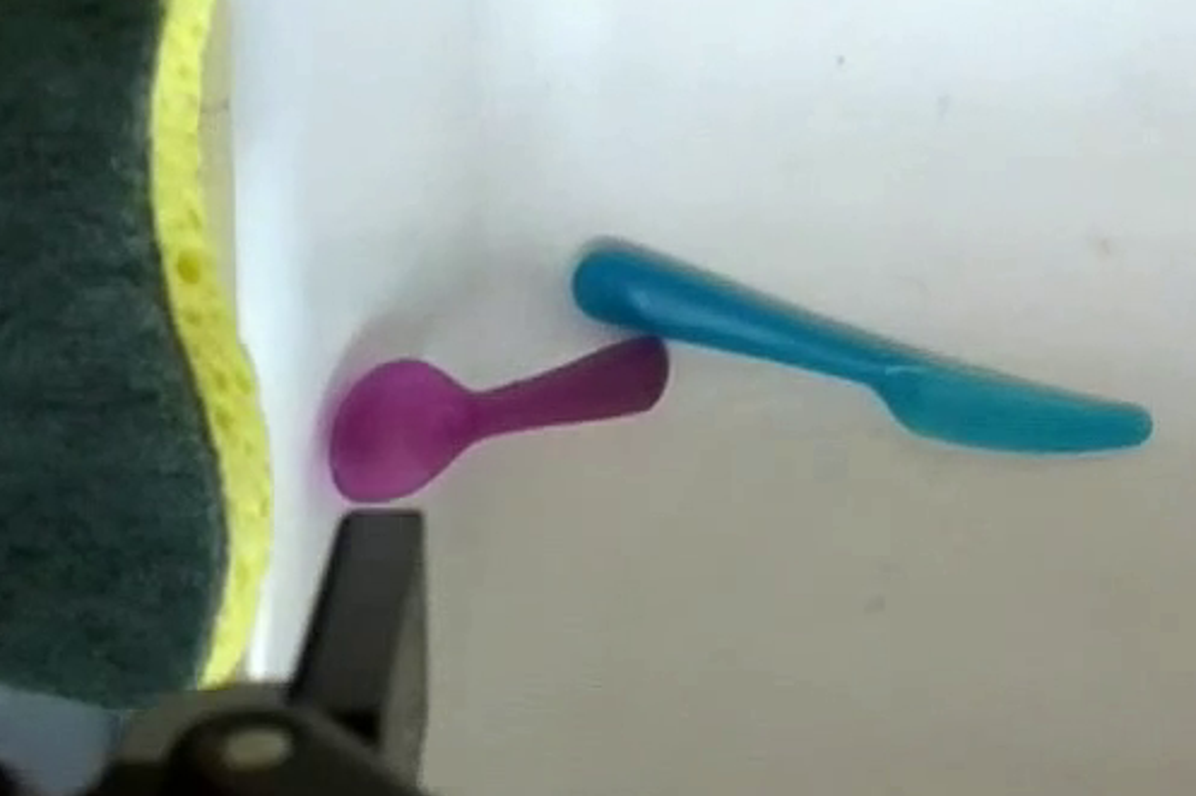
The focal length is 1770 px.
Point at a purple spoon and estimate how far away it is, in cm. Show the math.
Pixel: (410, 422)
Edge pixels: (331, 452), (653, 337)
Apparent span = √((653 - 331)² + (452 - 337)²) = 342 px
Real span ≈ 10.1 cm
Distance from the camera = focal length × real span / apparent span = 1770 × 10.1 / 342 = 52.3 cm
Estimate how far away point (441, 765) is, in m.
0.561
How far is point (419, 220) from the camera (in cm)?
50.1
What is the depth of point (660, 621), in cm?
54.0
